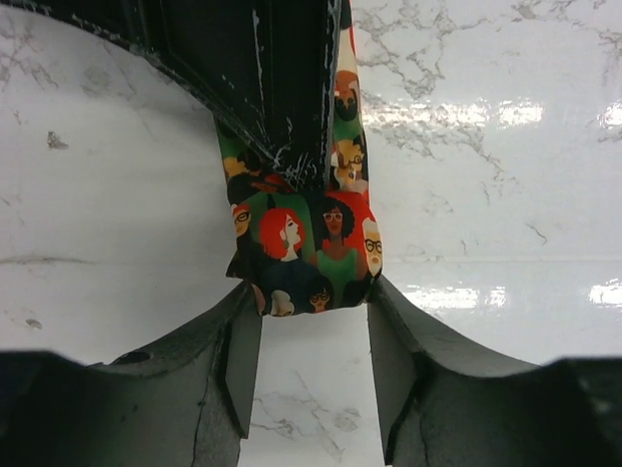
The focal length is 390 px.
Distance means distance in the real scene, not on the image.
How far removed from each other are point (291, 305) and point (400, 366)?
0.174ft

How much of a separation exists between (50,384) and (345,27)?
16.9 cm

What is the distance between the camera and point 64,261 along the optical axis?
0.182 m

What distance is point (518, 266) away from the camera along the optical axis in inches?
7.25

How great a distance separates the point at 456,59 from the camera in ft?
0.568

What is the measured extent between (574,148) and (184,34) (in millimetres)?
173

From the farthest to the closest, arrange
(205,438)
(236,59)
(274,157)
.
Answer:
(274,157) > (236,59) > (205,438)

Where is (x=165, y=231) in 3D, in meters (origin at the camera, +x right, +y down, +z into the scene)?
(-0.066, -0.001, 0.181)

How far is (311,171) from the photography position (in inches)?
6.09

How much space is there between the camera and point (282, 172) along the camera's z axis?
0.512 feet

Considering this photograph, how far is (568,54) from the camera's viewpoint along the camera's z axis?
173 millimetres

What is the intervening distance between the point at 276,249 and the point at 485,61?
0.128 m

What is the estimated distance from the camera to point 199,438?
71 millimetres

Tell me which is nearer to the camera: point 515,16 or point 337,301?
point 337,301

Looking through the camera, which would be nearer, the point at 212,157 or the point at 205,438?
the point at 205,438

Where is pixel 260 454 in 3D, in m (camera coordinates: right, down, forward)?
(-0.025, 0.109, 0.193)

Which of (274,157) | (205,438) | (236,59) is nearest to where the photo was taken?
(205,438)

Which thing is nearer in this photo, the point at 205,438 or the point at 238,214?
the point at 205,438

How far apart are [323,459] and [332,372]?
46 mm

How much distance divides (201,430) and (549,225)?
6.97 inches

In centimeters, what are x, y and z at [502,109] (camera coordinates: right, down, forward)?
(8.7, -5.6, 17.6)

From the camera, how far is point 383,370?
11.4cm

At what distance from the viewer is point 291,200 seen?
0.142 meters
